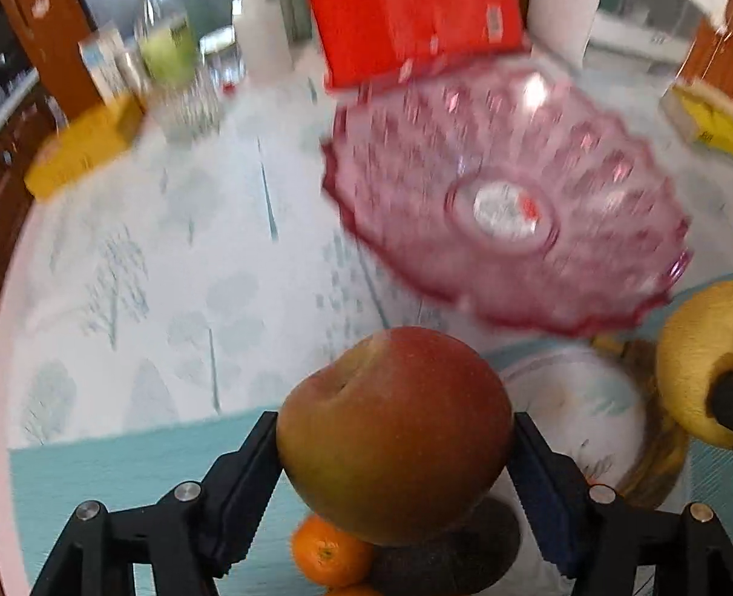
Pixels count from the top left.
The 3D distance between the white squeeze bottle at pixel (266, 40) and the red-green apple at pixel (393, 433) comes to 0.47 metres.
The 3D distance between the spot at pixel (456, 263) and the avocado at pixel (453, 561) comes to 0.19 metres.
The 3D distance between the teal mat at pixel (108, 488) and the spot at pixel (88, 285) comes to 0.20 metres.
